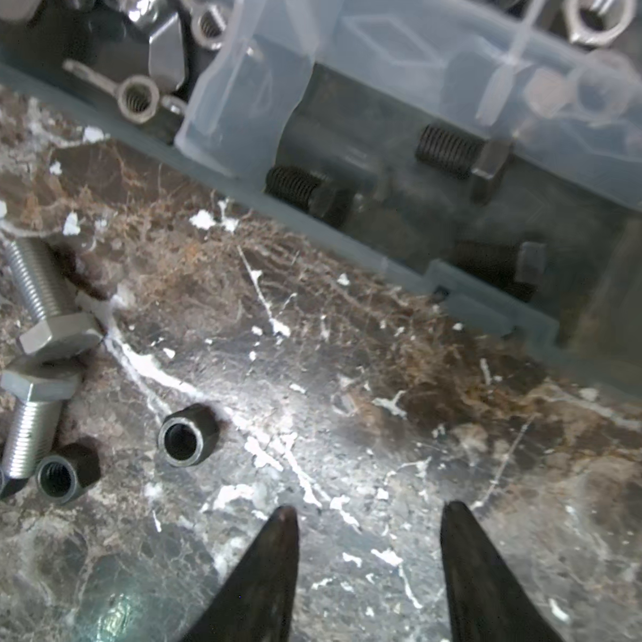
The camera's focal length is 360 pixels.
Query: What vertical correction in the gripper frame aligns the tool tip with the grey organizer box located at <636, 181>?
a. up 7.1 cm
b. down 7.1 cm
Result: a. up 7.1 cm
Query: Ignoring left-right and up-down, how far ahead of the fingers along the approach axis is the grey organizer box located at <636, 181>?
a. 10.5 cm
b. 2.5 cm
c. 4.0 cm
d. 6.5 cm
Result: d. 6.5 cm
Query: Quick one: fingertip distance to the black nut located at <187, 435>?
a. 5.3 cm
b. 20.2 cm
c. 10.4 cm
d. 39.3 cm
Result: c. 10.4 cm
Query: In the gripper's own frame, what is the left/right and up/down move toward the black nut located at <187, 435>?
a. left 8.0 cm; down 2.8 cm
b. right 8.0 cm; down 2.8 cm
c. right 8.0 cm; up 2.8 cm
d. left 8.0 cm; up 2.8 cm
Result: a. left 8.0 cm; down 2.8 cm
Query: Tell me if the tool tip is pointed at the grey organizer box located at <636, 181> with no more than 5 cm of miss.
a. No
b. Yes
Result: a. No
